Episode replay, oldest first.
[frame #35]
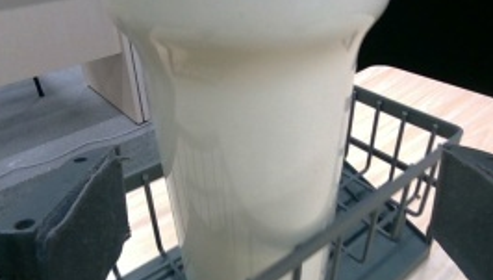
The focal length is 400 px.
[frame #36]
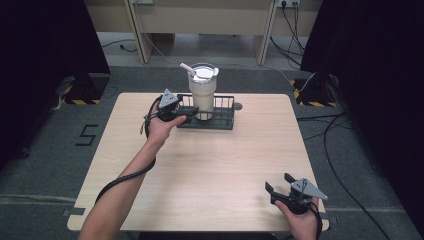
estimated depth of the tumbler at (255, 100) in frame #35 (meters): 0.13
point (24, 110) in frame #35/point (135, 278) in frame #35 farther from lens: point (24, 110) in frame #35
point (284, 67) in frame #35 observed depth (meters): 0.13
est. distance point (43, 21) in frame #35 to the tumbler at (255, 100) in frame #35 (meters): 1.38
